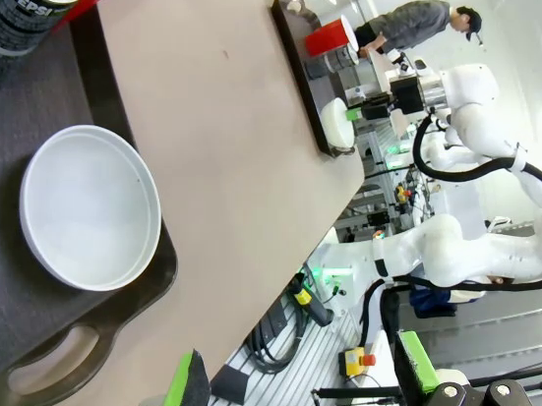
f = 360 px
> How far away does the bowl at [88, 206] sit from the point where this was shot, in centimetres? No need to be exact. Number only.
26
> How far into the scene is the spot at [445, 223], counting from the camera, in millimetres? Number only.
839
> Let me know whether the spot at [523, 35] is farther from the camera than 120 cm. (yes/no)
yes
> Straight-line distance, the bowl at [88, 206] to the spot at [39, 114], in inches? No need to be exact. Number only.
3
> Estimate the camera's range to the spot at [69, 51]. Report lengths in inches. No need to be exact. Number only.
11
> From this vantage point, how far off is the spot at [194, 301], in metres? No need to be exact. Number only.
0.38
